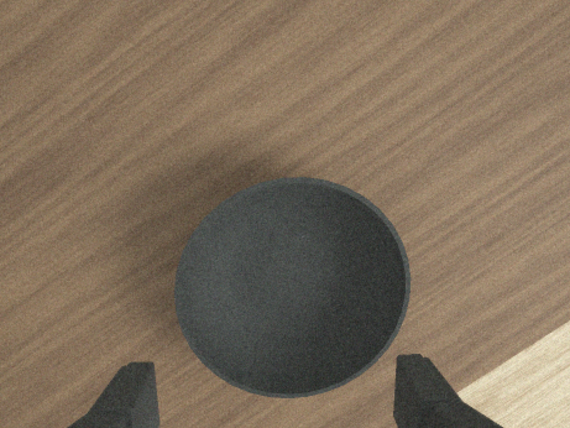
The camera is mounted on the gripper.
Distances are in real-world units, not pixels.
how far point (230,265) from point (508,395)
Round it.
about 49 in
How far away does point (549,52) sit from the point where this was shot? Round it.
about 10 in
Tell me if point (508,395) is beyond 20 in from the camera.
yes
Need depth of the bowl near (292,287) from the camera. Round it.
about 11 in
